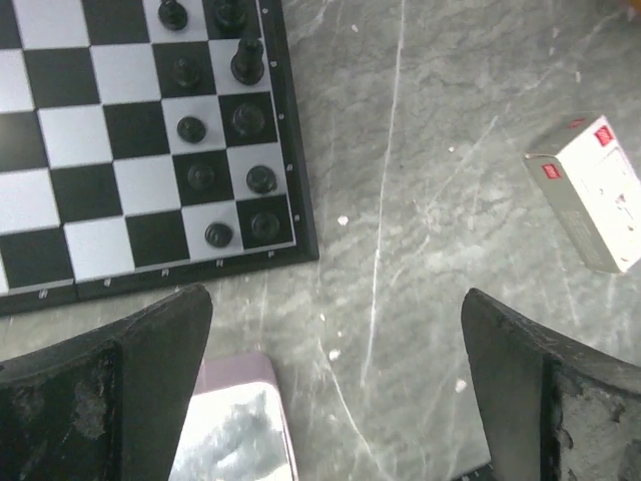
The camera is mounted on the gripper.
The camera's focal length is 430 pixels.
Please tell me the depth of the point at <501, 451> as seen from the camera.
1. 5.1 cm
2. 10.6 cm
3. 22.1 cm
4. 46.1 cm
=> 2.
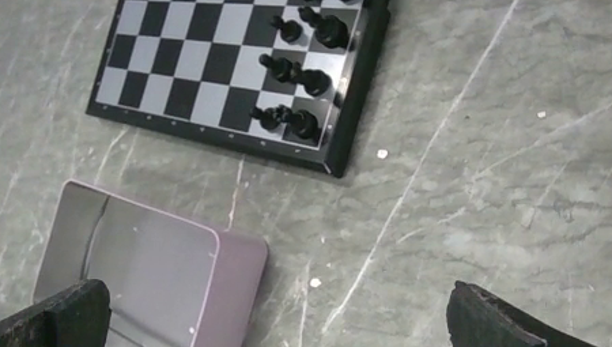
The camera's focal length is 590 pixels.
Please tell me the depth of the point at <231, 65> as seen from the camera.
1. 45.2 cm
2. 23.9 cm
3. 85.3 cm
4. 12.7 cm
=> 1.
